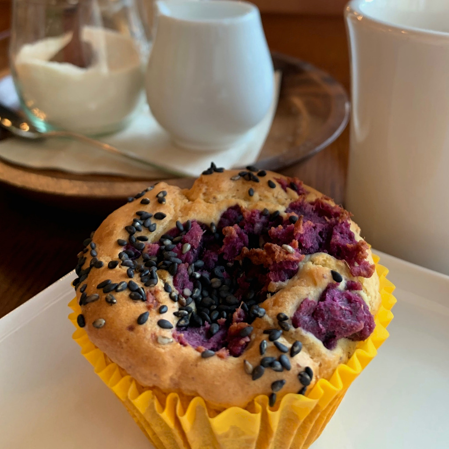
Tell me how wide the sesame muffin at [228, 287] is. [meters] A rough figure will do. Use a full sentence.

A grasp on the sesame muffin at [228, 287] requires a jaw opening of about 0.07 meters.

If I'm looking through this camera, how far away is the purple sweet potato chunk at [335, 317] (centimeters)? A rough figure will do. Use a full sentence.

The camera is separated from the purple sweet potato chunk at [335, 317] by 15 centimeters.

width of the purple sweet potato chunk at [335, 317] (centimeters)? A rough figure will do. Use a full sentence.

From the image, the width of the purple sweet potato chunk at [335, 317] is estimated at 2 centimeters.

